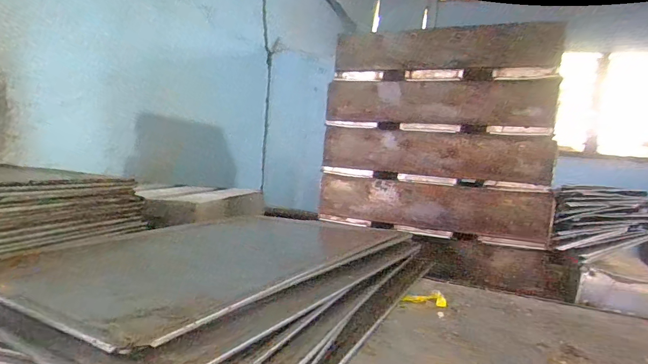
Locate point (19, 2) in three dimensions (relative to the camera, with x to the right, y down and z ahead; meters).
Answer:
(-0.584, -0.344, 0.759)

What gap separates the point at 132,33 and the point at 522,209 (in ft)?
3.547

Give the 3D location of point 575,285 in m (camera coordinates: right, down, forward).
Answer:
(0.390, 0.160, 0.583)

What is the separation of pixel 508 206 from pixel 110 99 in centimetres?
95.0

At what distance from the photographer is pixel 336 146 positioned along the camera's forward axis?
28.99 inches

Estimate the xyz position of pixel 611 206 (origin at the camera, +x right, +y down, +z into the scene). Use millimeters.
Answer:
(437, 38, 570)

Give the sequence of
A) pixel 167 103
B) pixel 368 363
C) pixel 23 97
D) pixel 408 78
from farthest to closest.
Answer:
pixel 167 103 > pixel 23 97 > pixel 408 78 > pixel 368 363

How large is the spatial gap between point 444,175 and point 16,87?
85.1 cm

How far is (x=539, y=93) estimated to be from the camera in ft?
2.023

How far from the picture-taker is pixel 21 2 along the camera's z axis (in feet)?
2.503

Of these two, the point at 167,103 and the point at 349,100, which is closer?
the point at 349,100

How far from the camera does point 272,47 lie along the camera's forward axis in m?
1.764

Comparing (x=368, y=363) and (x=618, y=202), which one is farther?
(x=618, y=202)

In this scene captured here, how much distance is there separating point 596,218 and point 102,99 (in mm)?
1076

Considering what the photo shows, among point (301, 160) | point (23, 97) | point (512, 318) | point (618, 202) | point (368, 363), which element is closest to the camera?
point (368, 363)

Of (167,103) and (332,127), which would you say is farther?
(167,103)

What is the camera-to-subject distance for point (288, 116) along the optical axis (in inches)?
70.22

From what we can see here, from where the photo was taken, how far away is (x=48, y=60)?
84.0 centimetres

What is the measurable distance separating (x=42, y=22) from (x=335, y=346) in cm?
90.1

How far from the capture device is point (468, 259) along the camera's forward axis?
2.166 feet

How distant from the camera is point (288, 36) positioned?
174.8 cm

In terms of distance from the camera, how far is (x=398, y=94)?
69.5 cm

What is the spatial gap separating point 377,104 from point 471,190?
0.228 metres
